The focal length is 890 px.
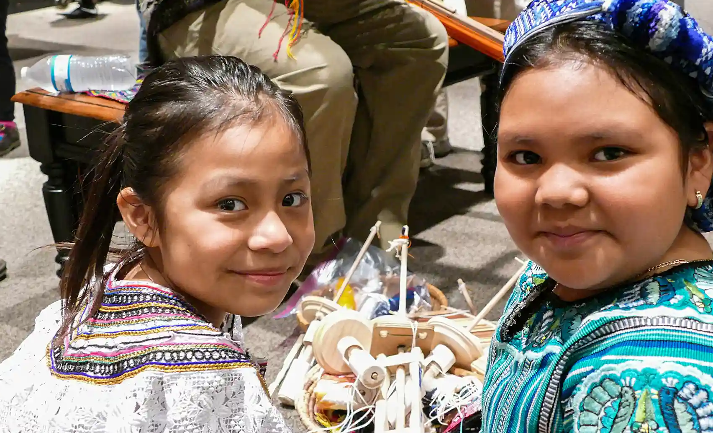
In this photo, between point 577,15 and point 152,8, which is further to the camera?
point 152,8

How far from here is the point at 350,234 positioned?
2.16m

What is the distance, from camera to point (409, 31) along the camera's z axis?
6.83 ft

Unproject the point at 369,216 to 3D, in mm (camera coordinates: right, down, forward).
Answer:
(32, 1, 2150)

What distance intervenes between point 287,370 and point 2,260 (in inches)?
37.7

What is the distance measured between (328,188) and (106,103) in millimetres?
527

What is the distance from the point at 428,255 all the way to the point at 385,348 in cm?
76

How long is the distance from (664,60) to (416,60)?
1.36 m

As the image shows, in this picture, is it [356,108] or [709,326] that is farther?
[356,108]

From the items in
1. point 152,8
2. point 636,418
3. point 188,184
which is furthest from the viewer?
point 152,8

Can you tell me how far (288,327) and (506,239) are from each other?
73 cm

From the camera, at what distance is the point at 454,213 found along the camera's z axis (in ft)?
8.53

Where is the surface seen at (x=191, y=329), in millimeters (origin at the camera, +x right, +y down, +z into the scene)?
(-170, 116, 932)

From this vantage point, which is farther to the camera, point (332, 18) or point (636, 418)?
point (332, 18)

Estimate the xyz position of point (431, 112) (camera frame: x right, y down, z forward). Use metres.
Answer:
(0.18, -0.25, 2.15)

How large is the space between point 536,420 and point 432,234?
5.47 feet

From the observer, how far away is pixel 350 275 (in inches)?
68.2

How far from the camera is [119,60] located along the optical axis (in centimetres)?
233

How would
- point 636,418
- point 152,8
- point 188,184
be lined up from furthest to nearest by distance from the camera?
point 152,8
point 188,184
point 636,418

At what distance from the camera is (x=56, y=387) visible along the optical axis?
3.09ft

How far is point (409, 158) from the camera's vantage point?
214 cm

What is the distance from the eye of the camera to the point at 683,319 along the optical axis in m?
0.72

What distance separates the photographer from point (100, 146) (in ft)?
3.78
